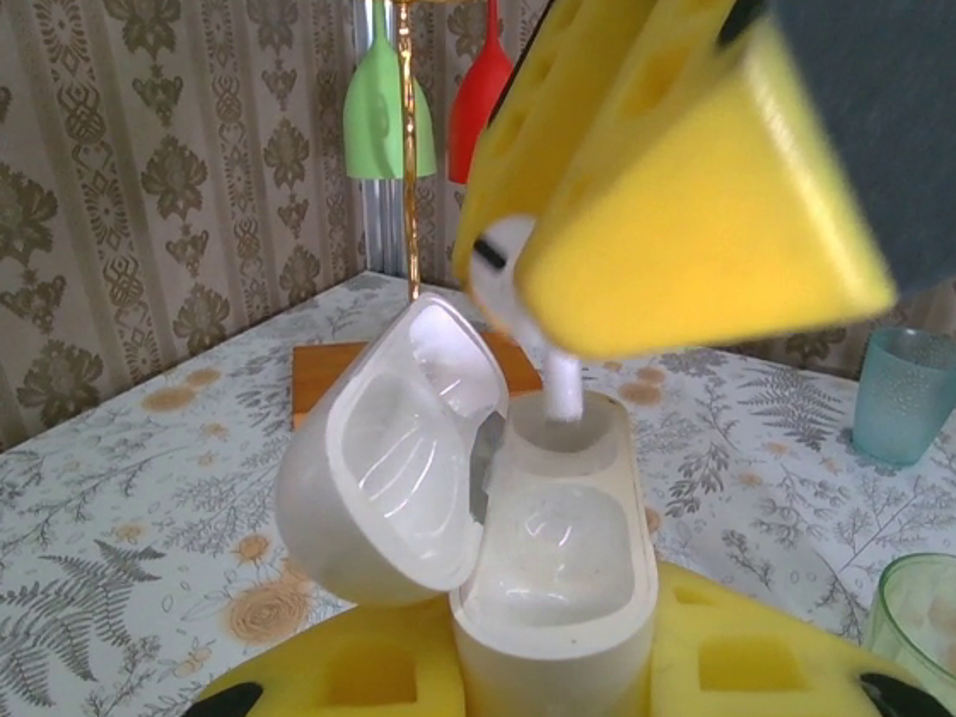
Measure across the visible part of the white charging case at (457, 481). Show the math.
Actual span ≈ 4.5 cm
Edge pixels: (351, 365), (646, 688)
Apparent span = √((646 - 351)² + (688 - 365)²) = 437 px
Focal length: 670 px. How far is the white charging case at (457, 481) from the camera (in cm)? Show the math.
Distance = focal length × actual span / apparent span = 670 × 4.5 / 437 = 6.9 cm
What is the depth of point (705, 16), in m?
0.070
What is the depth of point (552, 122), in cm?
10.1
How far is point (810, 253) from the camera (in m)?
0.068
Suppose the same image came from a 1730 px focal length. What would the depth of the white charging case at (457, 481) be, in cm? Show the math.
Distance = focal length × actual span / apparent span = 1730 × 4.5 / 437 = 17.8 cm
